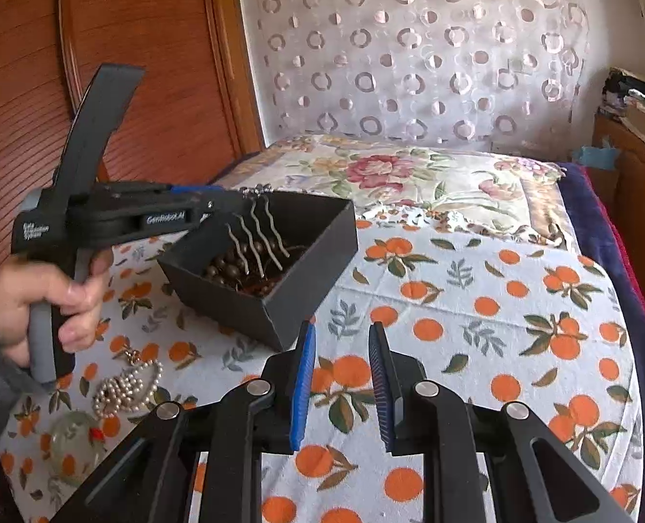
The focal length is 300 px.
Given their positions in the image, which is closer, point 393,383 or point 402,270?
point 393,383

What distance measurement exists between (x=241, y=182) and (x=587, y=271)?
1.046 meters

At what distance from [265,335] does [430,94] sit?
197.1cm

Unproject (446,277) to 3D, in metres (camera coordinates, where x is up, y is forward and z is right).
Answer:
(-0.014, 0.238, 0.105)

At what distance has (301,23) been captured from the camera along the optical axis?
160.0cm

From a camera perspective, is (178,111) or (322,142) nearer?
(178,111)

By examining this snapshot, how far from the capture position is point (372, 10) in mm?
1389

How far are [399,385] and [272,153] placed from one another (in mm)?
1337

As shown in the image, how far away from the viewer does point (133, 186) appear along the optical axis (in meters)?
0.198

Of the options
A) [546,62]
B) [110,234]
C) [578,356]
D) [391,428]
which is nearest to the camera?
[391,428]

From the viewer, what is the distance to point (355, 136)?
203.7cm

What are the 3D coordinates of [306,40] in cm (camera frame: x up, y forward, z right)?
(154.4, 167.9, -13.7)

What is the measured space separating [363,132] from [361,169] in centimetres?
106.0

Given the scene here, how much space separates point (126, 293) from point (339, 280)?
247mm

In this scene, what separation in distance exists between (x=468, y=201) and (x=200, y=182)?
1.044 metres

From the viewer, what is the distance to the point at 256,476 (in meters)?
0.052

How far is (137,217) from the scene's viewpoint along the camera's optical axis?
139mm

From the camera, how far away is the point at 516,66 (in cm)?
124.2

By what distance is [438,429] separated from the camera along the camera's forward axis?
0.198 ft

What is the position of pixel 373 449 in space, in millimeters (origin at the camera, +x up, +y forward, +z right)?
(-107, 143, 27)

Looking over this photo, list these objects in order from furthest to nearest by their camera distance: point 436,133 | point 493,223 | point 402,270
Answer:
1. point 436,133
2. point 493,223
3. point 402,270

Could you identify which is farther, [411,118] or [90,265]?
[411,118]

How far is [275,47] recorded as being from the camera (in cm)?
177.5
